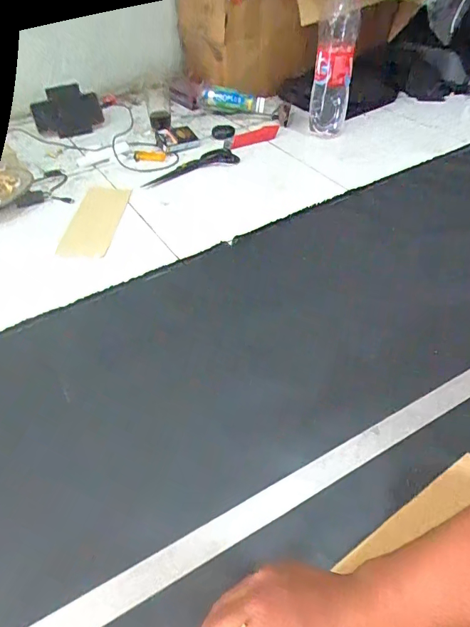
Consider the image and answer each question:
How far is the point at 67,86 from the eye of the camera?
38.69 inches

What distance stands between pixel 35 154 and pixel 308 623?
0.98 meters

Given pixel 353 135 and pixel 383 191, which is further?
pixel 353 135

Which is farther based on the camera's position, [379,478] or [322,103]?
[322,103]

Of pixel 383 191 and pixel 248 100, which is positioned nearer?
pixel 383 191

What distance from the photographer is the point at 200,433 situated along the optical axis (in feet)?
2.17

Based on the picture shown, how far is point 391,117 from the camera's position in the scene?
1.09m

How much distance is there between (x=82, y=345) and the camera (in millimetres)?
623

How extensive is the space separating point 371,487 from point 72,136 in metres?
0.99

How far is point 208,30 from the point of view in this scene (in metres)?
1.10

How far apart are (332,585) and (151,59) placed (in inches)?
47.58

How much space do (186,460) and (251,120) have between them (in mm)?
852

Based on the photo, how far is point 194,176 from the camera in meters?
0.89

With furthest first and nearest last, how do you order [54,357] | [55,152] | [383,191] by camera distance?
[55,152]
[383,191]
[54,357]

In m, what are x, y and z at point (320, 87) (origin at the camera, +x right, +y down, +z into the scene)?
(0.187, -0.498, 0.912)

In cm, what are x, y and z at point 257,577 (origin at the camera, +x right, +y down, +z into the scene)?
(1.7, 19.6, 30.7)

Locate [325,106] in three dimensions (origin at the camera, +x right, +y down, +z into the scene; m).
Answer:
(0.208, -0.474, 0.949)

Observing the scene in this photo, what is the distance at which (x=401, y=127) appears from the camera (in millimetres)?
1108

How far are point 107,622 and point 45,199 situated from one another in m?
0.73

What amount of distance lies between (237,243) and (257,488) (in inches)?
15.96

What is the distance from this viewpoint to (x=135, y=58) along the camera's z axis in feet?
3.58

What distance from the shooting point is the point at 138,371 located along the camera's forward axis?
65.1 centimetres

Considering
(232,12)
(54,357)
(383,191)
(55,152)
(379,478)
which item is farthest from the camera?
(232,12)
